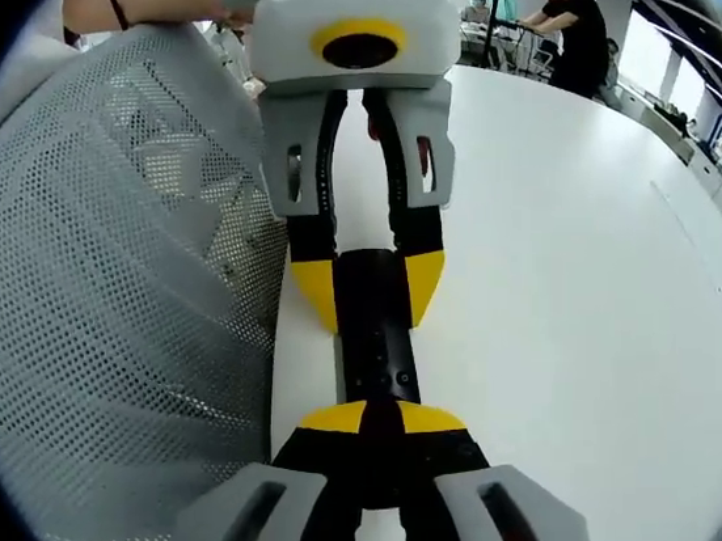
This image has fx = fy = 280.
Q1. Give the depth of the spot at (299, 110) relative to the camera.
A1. 11.1 cm

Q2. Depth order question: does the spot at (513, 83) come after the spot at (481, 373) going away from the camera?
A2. yes

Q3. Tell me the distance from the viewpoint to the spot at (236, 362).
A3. 15.7 cm

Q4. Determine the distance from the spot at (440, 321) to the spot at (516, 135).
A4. 30.5 cm

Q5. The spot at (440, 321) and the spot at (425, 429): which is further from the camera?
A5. the spot at (440, 321)

